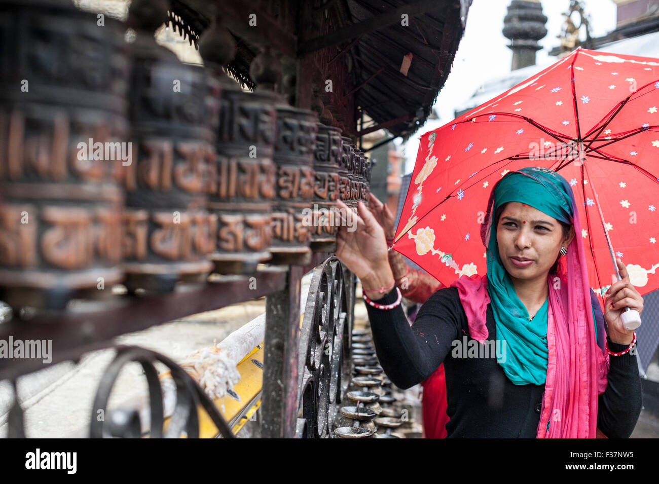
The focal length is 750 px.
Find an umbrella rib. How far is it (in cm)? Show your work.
Location: (589, 226)
Opposite edges: (582, 163), (599, 294)
Span in pixels = √((599 − 582)² + (294 − 163)²) = 132 px
True span ≈ 32.9 cm
Distance = focal length × true span / span in pixels = 750 × 32.9 / 132 = 186.9 cm
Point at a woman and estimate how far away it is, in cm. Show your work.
Location: (513, 322)
Opposite edges: (341, 206), (639, 406)
Span in pixels = √((639 − 341)² + (406 − 206)²) = 359 px
True span ≈ 72.0 cm
Distance = focal length × true span / span in pixels = 750 × 72.0 / 359 = 150.4 cm
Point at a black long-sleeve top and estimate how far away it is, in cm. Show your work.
Location: (485, 376)
Opposite edges: (372, 332), (635, 421)
Span in pixels = √((635 − 372)² + (421 − 332)²) = 278 px
True span ≈ 54.9 cm
Distance = focal length × true span / span in pixels = 750 × 54.9 / 278 = 148.1 cm
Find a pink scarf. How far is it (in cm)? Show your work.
Location: (563, 345)
Opposite edges: (573, 220), (591, 436)
Span in pixels = √((591 − 573)² + (436 − 220)²) = 217 px
True span ≈ 43.7 cm
Distance = focal length × true span / span in pixels = 750 × 43.7 / 217 = 151.0 cm
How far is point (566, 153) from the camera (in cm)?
184.2
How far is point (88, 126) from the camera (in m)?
0.774
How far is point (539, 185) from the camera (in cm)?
150.3
